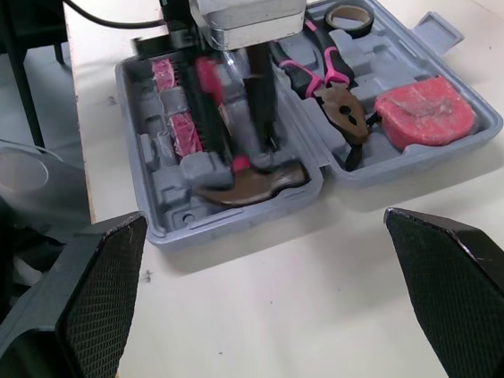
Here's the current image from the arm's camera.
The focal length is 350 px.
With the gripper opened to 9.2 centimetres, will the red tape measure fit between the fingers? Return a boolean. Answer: True
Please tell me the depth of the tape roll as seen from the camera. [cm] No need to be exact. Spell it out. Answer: Thirty-four centimetres
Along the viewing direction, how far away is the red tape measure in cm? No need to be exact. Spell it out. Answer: Twenty-four centimetres
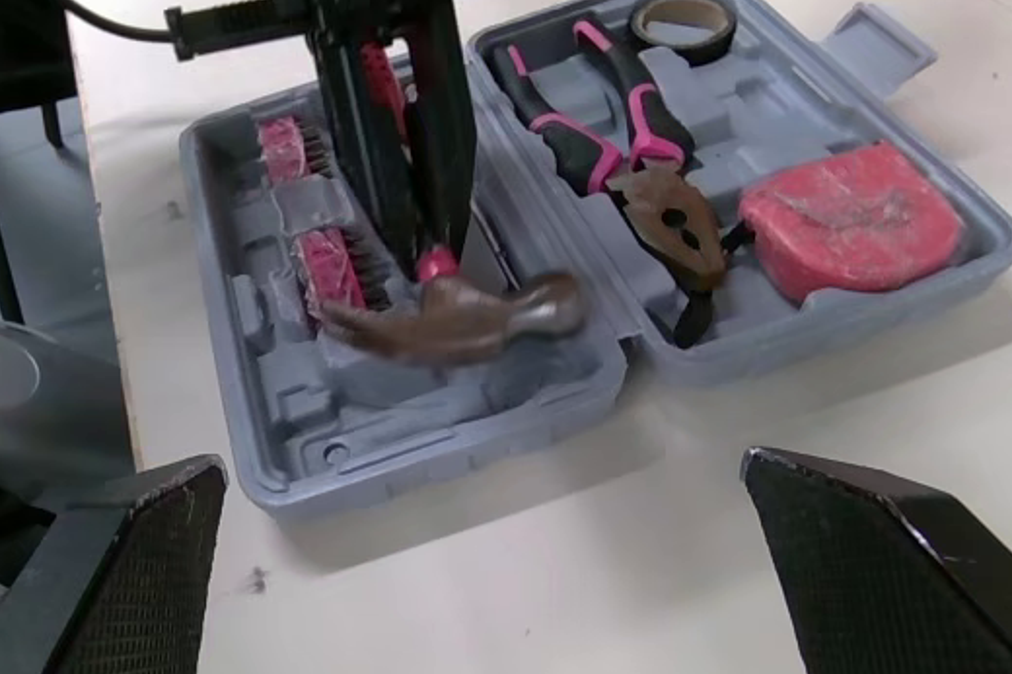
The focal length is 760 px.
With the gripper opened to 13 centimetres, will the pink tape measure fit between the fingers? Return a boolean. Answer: True
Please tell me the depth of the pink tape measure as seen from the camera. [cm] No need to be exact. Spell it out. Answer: Twenty-four centimetres
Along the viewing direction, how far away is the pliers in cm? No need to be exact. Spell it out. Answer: Twenty-eight centimetres
